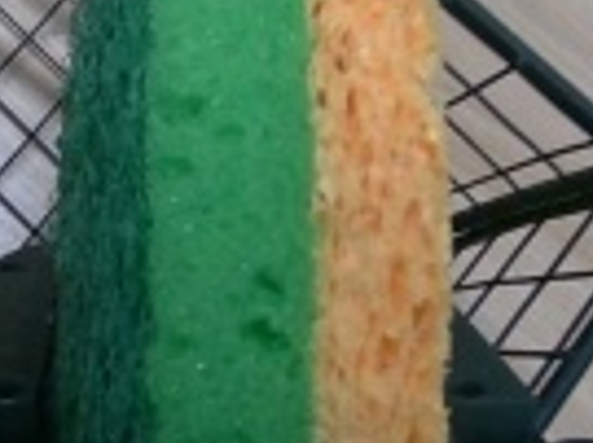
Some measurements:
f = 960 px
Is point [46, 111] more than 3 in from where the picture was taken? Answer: Yes
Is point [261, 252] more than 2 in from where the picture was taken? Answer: Yes
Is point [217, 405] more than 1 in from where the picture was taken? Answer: Yes
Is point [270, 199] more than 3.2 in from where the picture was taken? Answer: No
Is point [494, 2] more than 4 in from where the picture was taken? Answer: Yes
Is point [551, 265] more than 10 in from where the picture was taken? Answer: No
